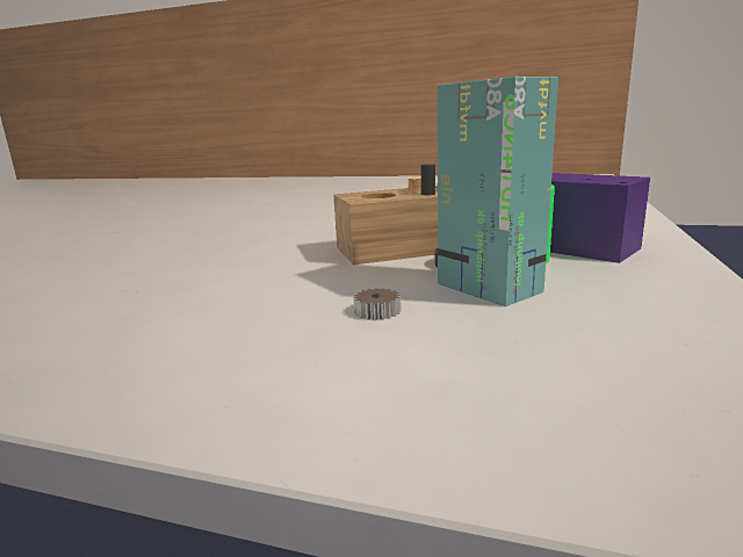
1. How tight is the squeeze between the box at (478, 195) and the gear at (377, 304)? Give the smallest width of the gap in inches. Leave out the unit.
2.2
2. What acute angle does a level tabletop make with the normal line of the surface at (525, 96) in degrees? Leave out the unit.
0
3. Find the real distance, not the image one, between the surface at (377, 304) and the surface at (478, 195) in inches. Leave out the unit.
4.2
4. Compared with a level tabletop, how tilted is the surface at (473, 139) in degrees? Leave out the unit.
90
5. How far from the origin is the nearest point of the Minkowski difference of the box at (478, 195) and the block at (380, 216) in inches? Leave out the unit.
2.7
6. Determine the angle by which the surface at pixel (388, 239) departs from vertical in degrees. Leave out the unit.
0
